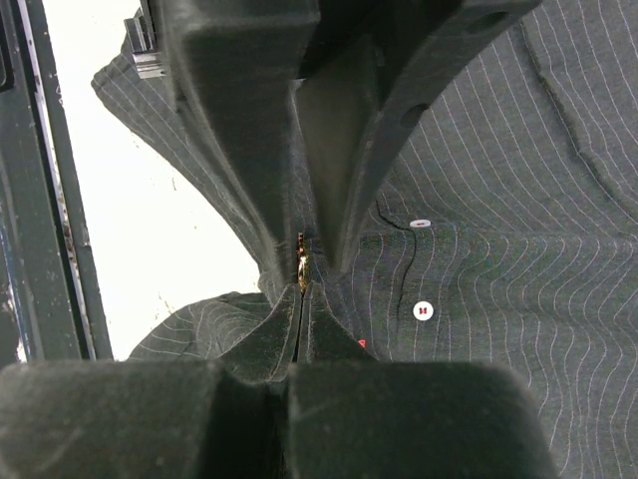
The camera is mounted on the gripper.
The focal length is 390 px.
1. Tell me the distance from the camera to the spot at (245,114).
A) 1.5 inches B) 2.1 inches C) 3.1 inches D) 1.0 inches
C
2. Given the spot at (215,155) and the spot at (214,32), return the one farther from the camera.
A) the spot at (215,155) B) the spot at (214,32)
A
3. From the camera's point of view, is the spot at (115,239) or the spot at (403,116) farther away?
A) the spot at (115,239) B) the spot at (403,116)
A
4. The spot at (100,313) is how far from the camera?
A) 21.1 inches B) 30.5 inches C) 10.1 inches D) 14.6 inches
D
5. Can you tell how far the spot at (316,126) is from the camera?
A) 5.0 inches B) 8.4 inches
A
